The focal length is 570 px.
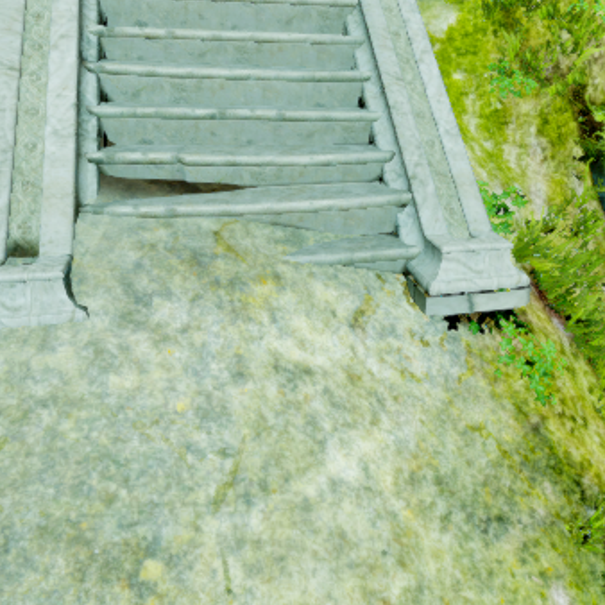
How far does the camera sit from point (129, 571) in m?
2.42

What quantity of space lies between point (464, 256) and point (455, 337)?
530 mm

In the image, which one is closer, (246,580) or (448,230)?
(246,580)

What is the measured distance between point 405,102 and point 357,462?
8.71 feet

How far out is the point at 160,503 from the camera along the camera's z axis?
2.60 m

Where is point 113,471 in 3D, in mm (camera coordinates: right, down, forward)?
(-792, 735, 2653)

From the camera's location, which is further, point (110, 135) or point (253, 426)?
point (110, 135)

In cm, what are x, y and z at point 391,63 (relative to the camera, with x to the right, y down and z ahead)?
(71, -184, 433)

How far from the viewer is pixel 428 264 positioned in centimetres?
359

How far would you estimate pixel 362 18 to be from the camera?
15.3 ft

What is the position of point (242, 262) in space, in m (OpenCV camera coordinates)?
(-0.33, -0.24, 3.55)

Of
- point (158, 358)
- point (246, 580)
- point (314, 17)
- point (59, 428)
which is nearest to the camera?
point (246, 580)

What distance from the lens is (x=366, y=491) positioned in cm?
284

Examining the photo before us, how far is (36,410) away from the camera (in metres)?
2.81

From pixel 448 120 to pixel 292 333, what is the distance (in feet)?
6.78

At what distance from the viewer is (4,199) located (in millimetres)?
3485

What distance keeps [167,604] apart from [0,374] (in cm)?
133

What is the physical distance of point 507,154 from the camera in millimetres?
5148

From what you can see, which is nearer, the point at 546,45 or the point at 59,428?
the point at 59,428

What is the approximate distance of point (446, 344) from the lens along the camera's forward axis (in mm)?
3547

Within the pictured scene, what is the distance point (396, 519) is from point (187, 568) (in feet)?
3.25

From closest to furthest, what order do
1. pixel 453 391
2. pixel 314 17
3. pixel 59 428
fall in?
pixel 59 428, pixel 453 391, pixel 314 17

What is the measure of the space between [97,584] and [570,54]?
229 inches
